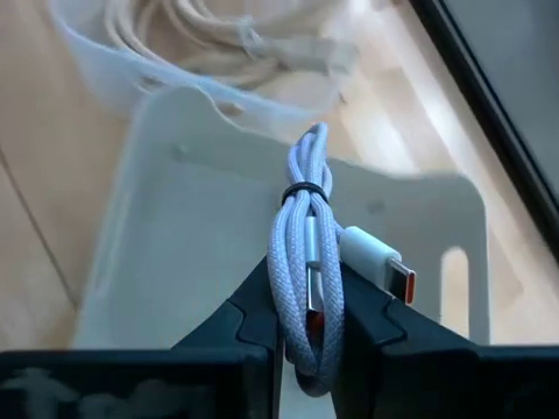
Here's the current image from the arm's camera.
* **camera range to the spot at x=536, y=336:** 322 mm
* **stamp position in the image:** Not in this picture
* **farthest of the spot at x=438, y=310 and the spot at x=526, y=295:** The spot at x=526, y=295
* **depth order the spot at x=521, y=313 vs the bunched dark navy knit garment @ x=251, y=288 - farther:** Not in frame
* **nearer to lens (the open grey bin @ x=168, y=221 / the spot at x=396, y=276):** The spot at x=396, y=276
